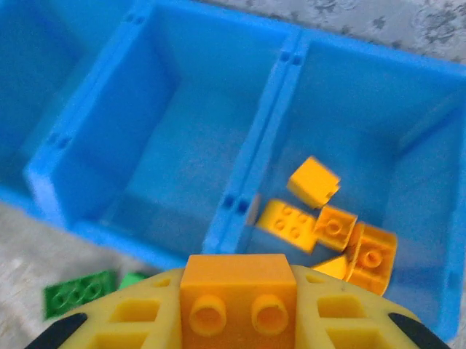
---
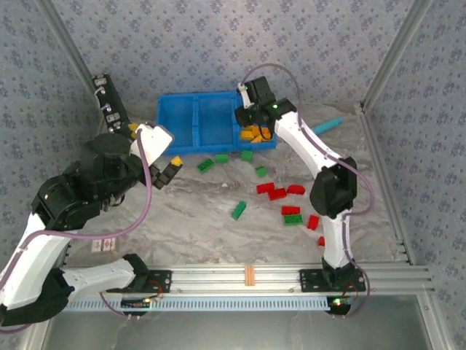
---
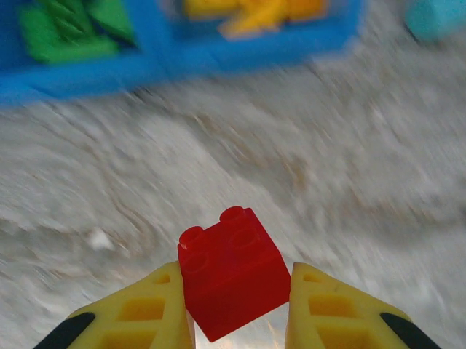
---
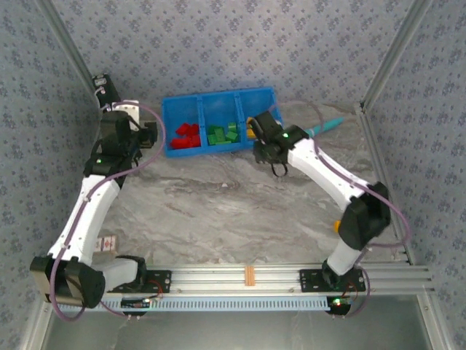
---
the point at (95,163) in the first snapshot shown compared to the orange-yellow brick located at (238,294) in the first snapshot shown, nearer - the orange-yellow brick located at (238,294) in the first snapshot shown
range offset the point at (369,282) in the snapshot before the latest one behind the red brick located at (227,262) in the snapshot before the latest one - 17.3 centimeters
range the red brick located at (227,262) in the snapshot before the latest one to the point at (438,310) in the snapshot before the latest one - 26.6 centimeters
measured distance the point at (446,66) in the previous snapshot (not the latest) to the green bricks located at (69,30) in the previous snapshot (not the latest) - 35.0 centimeters
